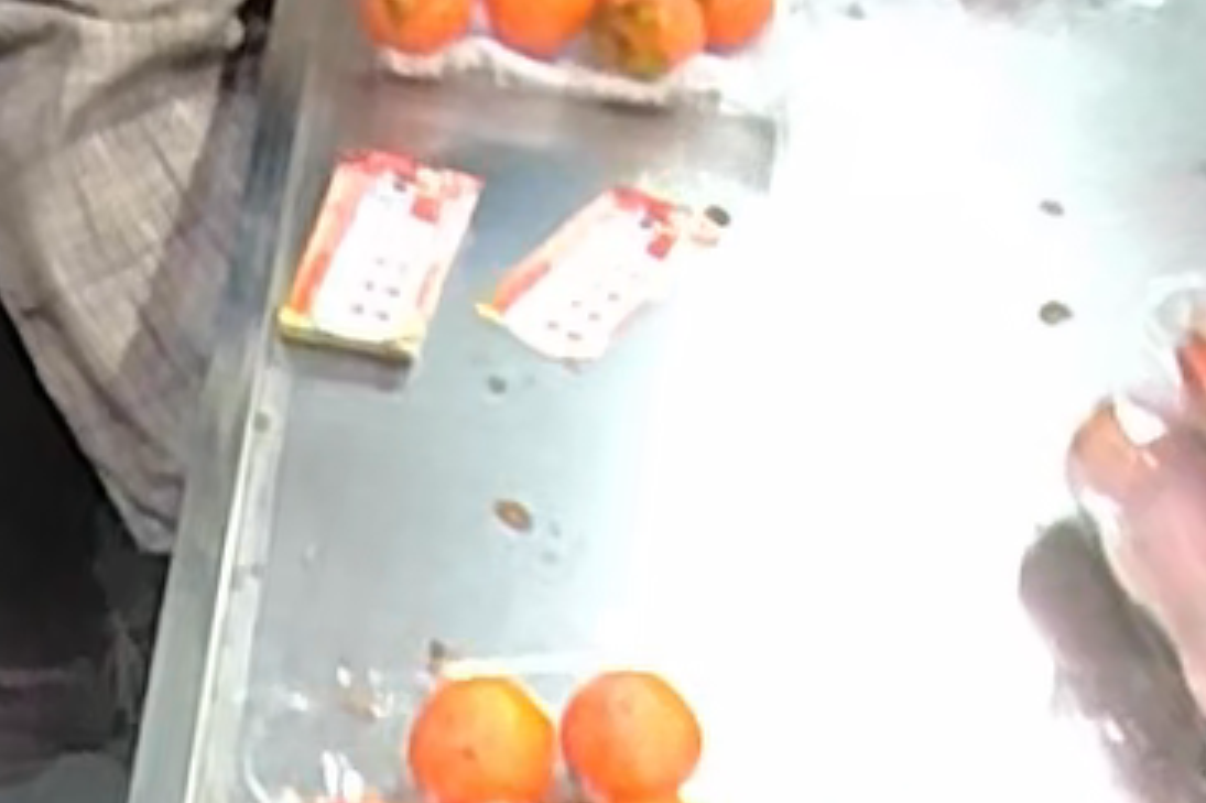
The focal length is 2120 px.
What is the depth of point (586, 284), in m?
0.815
